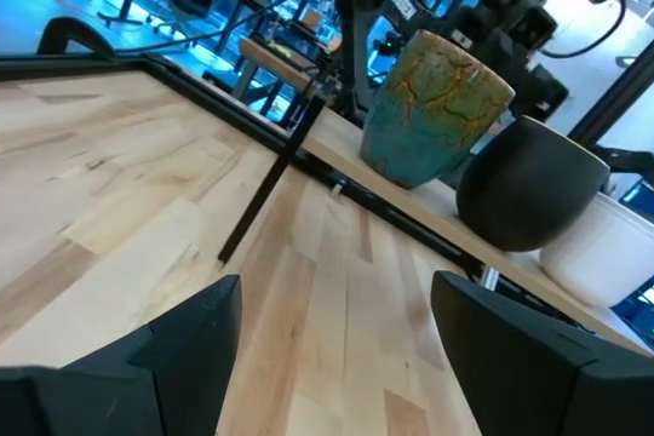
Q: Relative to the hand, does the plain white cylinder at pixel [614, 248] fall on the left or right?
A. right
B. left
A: A
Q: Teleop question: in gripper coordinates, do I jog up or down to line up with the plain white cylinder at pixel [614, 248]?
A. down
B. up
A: A
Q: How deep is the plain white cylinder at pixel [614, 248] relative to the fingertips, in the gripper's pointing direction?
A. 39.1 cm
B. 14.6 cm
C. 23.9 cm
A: C
